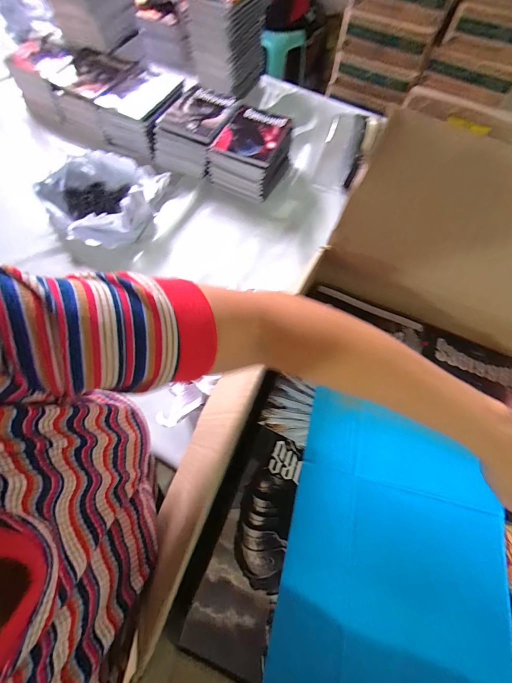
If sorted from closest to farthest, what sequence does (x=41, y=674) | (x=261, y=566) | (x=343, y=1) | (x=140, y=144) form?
(x=41, y=674)
(x=261, y=566)
(x=140, y=144)
(x=343, y=1)

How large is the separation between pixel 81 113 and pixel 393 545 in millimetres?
1114

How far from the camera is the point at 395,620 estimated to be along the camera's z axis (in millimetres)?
253

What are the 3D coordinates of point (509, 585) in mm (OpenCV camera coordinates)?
(241, 233, 271)

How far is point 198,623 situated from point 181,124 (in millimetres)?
918

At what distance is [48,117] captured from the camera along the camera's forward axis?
0.82 m

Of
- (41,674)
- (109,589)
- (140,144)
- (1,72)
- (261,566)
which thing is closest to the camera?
(41,674)

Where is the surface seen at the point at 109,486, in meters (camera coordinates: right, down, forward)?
(-0.120, 0.119, 0.234)

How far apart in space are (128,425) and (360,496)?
0.24 metres

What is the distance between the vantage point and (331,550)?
0.900 feet

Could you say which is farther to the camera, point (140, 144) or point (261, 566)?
point (140, 144)

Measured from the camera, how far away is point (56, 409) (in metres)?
0.19

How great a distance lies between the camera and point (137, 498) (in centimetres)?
27.3

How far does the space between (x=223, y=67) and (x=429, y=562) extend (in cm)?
115.4

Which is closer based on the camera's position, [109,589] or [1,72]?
[109,589]

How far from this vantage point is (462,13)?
1132 mm

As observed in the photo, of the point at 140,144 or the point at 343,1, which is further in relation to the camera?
the point at 343,1

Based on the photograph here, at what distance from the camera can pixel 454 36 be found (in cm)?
118.4

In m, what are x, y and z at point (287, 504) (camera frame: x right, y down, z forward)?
(0.032, 0.166, 0.290)

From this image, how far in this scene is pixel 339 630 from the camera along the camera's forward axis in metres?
0.25

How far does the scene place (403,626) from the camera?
0.25 meters

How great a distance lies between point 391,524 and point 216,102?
3.134 feet

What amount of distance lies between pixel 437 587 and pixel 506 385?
0.24m
